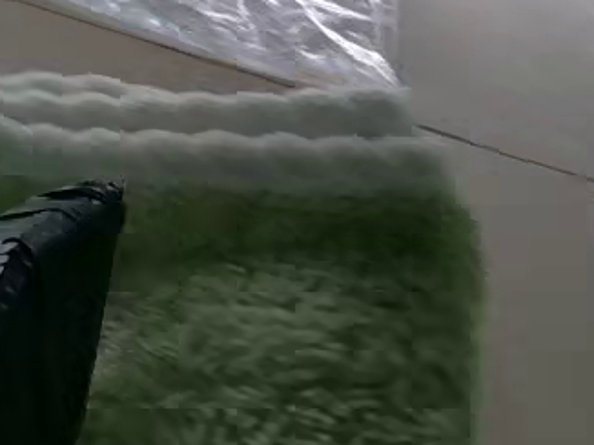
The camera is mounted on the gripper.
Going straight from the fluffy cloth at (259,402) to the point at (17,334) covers 41 mm.
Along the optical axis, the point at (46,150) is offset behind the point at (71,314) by 32 mm.
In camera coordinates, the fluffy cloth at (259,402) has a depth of 99 mm.
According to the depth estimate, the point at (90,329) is 84 mm from the camera.
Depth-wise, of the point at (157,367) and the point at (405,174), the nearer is the point at (157,367).
